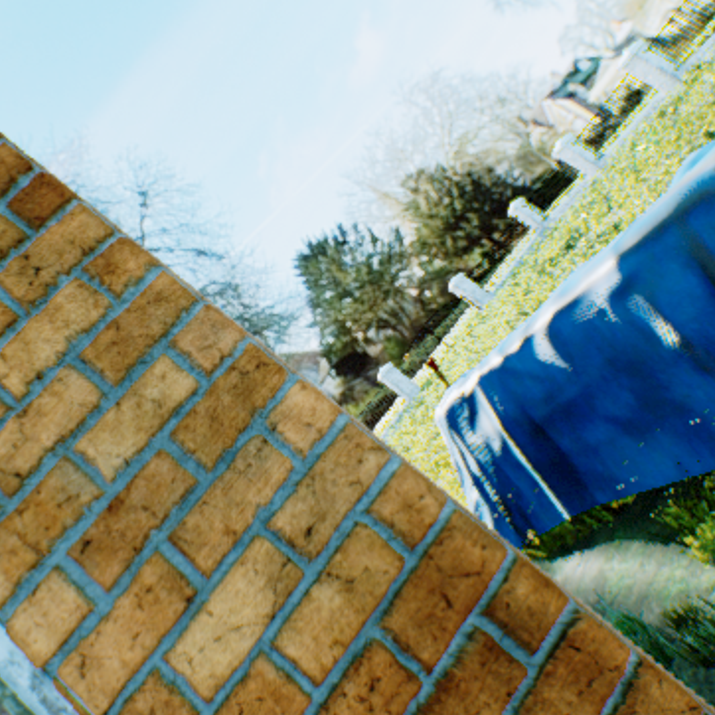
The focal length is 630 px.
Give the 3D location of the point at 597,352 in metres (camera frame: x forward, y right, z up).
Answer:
(4.21, 1.43, 0.06)

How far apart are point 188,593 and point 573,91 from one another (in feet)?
245

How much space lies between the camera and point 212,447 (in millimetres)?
1289

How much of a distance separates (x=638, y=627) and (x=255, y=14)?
74.3 metres

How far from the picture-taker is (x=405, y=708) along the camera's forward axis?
4.05 feet

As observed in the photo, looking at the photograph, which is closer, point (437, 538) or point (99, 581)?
point (99, 581)

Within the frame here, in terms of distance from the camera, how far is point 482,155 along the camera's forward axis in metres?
72.3

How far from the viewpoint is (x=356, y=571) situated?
4.16ft

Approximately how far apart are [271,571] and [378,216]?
7839cm

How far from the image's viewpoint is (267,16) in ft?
216

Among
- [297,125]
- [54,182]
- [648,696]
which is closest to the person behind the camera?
[648,696]

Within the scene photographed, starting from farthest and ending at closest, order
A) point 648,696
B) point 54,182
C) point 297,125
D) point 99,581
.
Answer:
point 297,125, point 54,182, point 648,696, point 99,581

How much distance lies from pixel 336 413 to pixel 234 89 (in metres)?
77.0

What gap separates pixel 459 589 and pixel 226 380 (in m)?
0.61

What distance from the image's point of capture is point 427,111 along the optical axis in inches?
2809

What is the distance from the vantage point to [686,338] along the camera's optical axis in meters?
3.62

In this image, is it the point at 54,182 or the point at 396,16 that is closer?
the point at 54,182

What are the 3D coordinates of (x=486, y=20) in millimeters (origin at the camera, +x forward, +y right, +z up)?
(65381, 13059, 35042)

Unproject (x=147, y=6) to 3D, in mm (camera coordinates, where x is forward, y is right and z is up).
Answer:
(63368, -23057, 38594)

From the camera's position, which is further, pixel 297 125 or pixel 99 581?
pixel 297 125

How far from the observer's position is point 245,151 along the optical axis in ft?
243

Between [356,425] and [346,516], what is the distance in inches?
7.7

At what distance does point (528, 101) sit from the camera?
68456 millimetres
